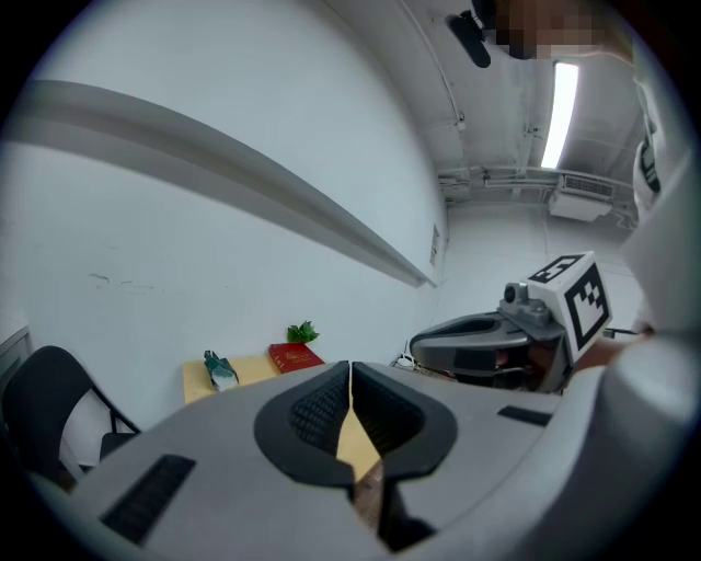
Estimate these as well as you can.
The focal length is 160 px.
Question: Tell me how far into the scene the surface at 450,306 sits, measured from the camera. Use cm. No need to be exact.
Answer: 259cm.

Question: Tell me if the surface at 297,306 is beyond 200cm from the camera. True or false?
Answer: False.

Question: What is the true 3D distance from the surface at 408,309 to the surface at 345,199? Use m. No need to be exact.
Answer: 1.72m.

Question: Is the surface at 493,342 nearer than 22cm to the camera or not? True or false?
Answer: True.

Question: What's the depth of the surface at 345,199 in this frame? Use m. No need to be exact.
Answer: 0.76m.

